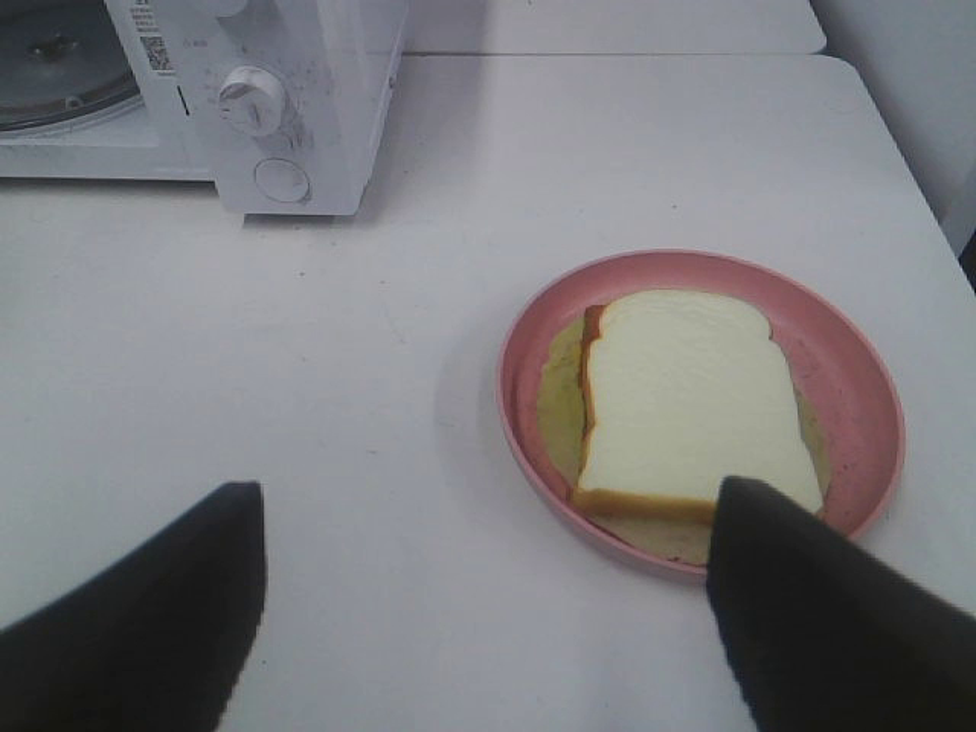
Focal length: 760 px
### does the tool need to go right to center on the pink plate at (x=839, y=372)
yes

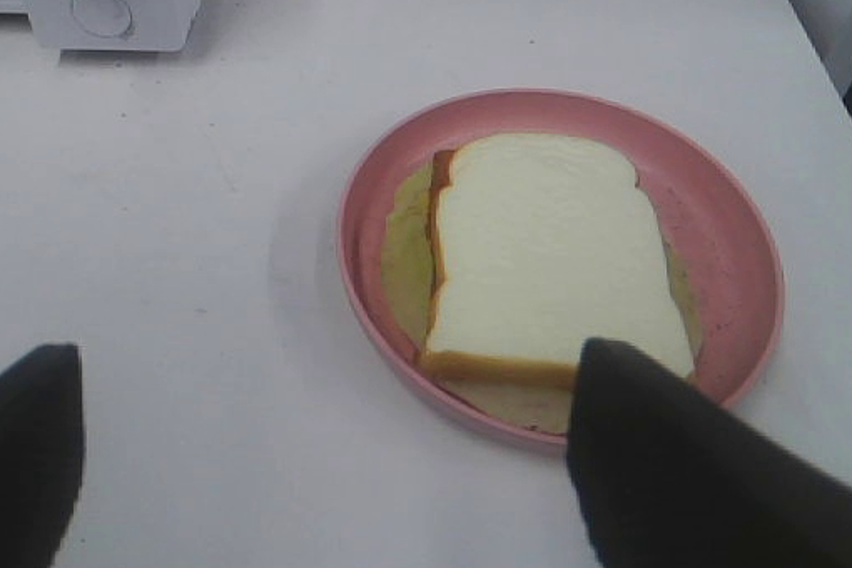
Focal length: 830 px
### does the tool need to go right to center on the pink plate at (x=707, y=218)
yes

